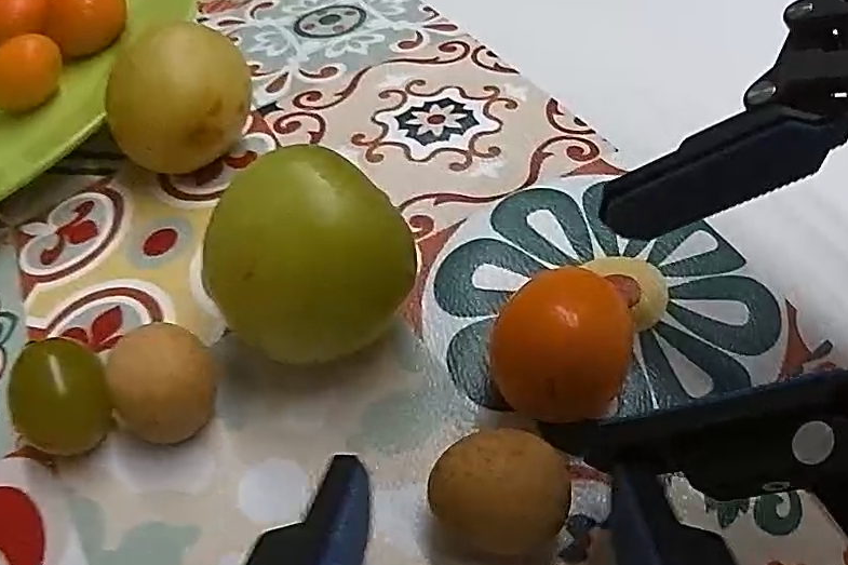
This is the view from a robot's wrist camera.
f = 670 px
<question>For a two-finger grasp, how wide is the small brown round fruit at (499,484)? Report lengths in inches.</question>
<answer>Approximately 1.0 inches.</answer>
<question>In this picture, how far from the camera is the small brown round fruit at (499,484)? Report lengths in inches.</question>
<answer>Approximately 4.7 inches.</answer>
